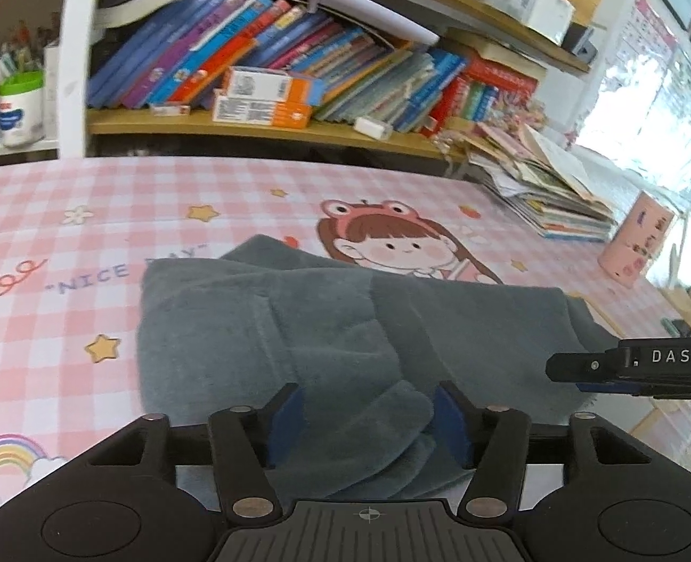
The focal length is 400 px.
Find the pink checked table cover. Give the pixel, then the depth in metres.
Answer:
[39,224], 0.313 metres

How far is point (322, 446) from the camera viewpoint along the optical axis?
0.18m

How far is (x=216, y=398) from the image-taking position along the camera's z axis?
0.17 meters

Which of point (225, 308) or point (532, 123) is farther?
point (532, 123)

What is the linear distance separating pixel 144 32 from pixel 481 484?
2.054 feet

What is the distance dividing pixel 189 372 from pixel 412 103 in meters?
0.66

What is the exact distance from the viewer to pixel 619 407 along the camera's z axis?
0.32m

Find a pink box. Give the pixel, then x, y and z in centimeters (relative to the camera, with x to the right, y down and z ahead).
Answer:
(633, 241), at (48.6, -7.1, 54.2)

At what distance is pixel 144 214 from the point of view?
14.68 inches

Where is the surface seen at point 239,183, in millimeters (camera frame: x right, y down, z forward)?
(-132, -121, 472)

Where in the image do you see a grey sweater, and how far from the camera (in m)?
[316,332], 0.239 m

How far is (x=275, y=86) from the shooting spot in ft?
1.69

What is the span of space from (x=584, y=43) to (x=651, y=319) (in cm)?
56.2

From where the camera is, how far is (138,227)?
0.35 meters

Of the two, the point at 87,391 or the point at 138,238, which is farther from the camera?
the point at 138,238

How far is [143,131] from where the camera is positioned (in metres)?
0.47

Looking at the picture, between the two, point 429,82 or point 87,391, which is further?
point 429,82

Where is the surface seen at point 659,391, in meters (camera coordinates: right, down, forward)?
(0.163, 0.057, 0.153)

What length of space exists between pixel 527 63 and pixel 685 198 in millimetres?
2344

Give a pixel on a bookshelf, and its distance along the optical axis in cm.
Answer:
[255,129], 53.9 cm

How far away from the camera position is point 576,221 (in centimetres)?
64.4
